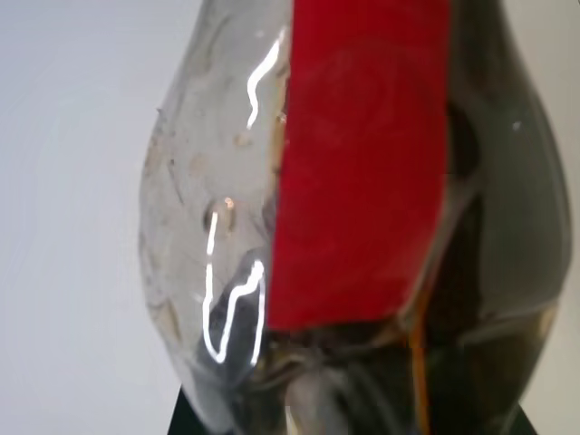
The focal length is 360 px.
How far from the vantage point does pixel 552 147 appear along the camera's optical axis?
7.05 inches

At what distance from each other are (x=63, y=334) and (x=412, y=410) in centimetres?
34.2

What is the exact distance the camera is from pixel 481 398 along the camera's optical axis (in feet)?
0.33

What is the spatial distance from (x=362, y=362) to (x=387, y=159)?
10.8 centimetres

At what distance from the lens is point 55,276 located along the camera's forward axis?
31.6 centimetres

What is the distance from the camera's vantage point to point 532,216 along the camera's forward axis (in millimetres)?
177

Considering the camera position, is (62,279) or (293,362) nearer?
(293,362)

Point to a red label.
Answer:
[362,181]

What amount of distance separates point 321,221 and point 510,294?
0.10 m

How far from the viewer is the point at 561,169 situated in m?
0.18

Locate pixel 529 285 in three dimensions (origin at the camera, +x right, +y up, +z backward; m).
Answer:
(0.121, -0.034, -0.177)

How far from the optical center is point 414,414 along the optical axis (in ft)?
0.22

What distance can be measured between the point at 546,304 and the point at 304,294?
138 mm

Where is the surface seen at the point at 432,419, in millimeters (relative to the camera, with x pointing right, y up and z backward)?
(29, -41, -72)

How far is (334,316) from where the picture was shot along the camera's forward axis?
0.422 feet

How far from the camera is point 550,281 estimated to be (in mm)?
181

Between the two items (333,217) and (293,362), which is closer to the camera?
(293,362)

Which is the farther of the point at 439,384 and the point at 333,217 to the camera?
the point at 333,217
